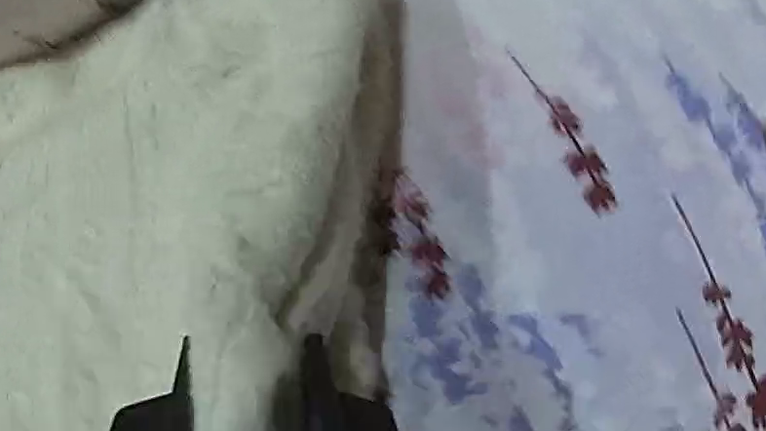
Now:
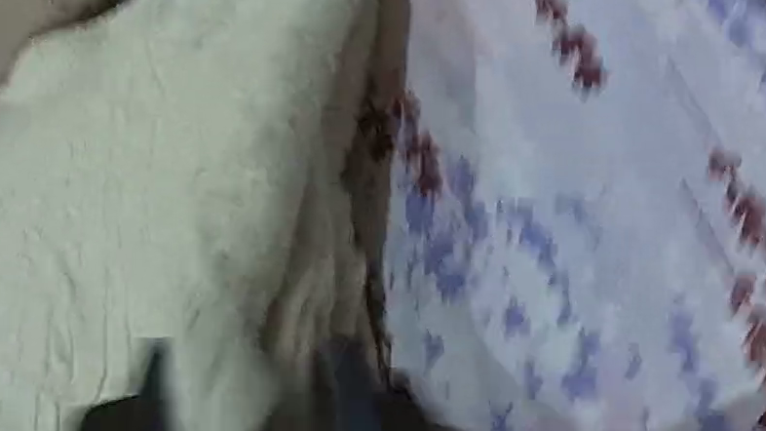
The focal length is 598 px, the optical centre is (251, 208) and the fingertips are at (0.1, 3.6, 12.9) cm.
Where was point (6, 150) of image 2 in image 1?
out of view
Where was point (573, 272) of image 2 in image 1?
[575, 387]
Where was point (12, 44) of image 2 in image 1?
out of view
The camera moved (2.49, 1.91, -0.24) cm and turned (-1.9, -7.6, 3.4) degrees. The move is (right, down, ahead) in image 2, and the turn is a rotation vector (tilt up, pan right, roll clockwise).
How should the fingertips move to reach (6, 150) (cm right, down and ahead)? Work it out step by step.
Match in image 1: out of view, so can't triangulate
Estimated depth ≈ 25.2 cm
Right of the camera ≈ -11.0 cm
Down from the camera ≈ -2.6 cm
Offset = (right, down, depth) − fingertips = (-11.0, -2.6, 25.2) − (0.1, 3.6, 12.9) = (-11.1, -6.2, 12.3) cm
Would closing now pinch that exact spot? no
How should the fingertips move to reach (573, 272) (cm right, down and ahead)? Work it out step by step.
Match in image 1: (575, 387)
Lens distortion: too large to triangulate
Estimated depth ≈ 11.3 cm
Right of the camera ≈ 6.8 cm
Down from the camera ≈ 1.4 cm
Offset = (right, down, depth) − fingertips = (6.8, 1.4, 11.3) − (0.1, 3.6, 12.9) = (6.7, -2.2, -1.6) cm
Would closing now pinch that exact spot? no
